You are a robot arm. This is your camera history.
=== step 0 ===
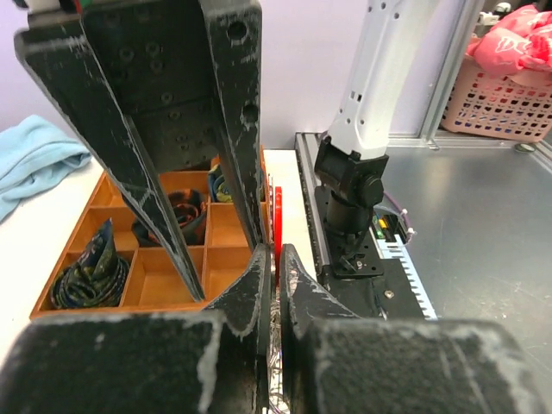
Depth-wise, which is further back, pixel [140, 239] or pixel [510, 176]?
pixel [510, 176]
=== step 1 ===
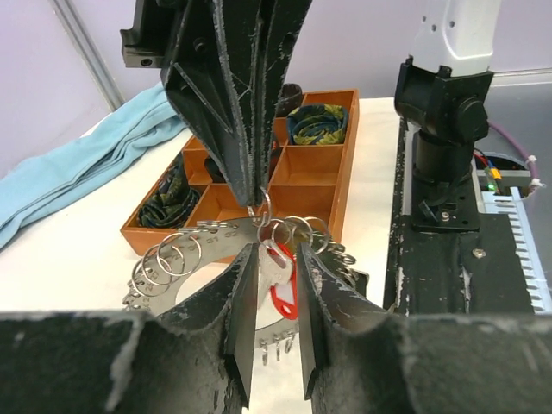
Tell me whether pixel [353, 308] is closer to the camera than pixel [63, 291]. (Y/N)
Y
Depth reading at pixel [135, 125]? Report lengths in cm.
63.2cm
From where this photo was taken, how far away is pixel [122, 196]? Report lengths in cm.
55.0cm
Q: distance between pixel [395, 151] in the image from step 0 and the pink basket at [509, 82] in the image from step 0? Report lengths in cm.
26.4cm
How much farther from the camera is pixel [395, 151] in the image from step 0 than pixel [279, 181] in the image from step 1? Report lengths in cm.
27.2cm
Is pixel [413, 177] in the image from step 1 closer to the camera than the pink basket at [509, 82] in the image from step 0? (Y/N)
Y
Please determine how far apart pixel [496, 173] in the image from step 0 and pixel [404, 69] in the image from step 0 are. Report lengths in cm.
44.2cm
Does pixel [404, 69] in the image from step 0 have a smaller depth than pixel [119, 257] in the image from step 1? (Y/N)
Y
